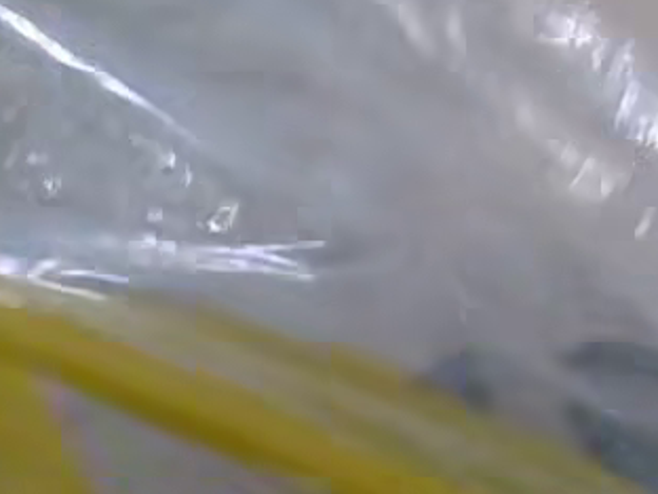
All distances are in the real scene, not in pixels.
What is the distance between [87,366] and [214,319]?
14 mm

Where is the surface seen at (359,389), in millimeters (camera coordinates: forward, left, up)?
(77, -3, -13)

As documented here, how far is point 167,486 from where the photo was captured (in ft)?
0.330

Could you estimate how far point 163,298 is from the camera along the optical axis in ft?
0.380

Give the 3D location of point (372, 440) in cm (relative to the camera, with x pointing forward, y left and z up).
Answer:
(7.2, -0.4, -1.7)

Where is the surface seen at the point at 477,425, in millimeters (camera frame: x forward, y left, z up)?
(78, -14, -17)

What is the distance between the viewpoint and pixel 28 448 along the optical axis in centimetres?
9.2

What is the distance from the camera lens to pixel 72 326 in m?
0.080

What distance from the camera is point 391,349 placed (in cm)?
12.1

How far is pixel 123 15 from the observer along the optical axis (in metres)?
0.145

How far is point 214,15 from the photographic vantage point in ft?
0.487

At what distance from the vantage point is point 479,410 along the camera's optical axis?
0.089 meters

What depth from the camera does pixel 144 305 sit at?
0.099 metres
